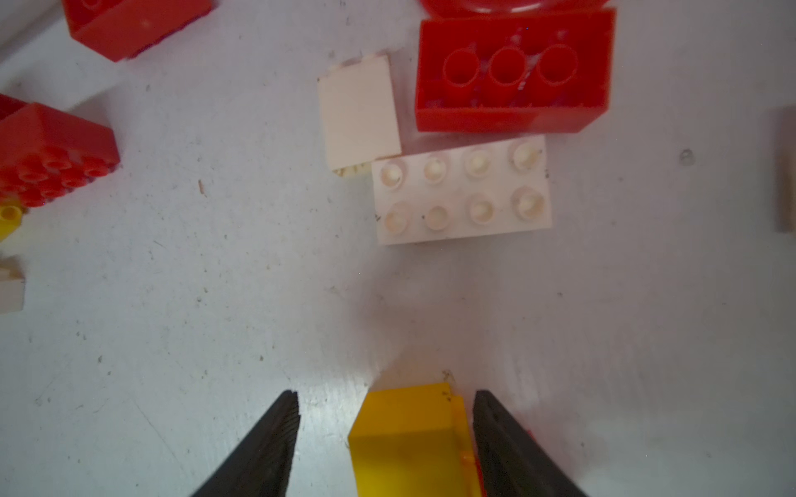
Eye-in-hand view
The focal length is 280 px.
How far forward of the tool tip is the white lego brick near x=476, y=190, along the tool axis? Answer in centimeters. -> 3.9cm
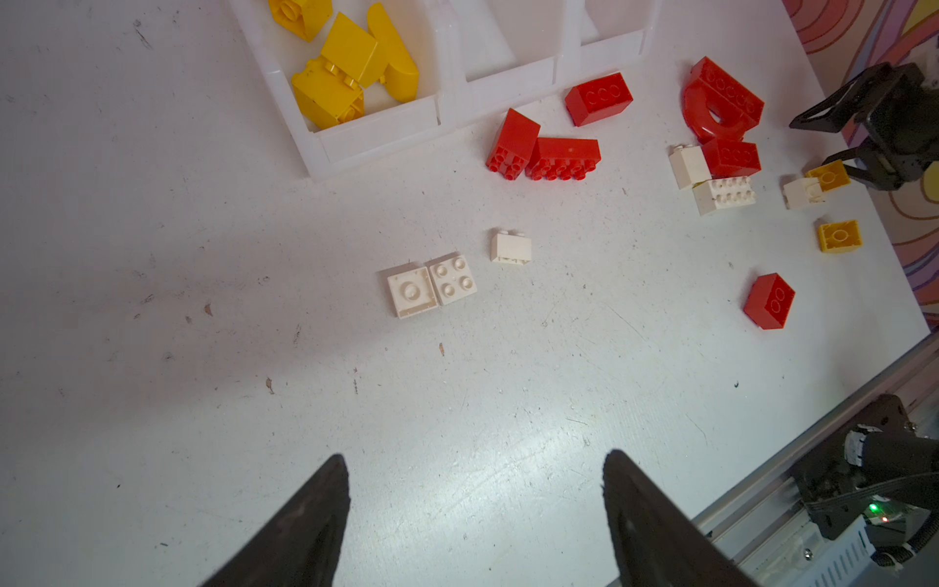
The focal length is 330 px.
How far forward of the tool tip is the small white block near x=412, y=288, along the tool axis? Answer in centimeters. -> 17.1cm
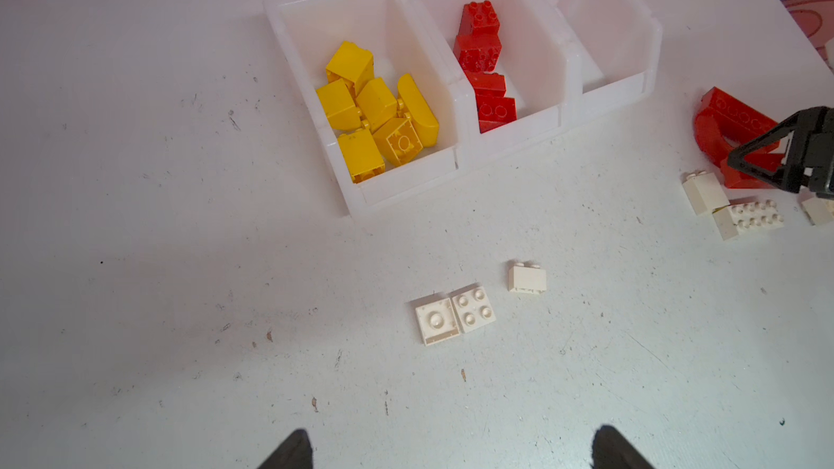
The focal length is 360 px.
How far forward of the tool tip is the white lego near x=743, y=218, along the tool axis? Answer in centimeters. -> 29.5cm
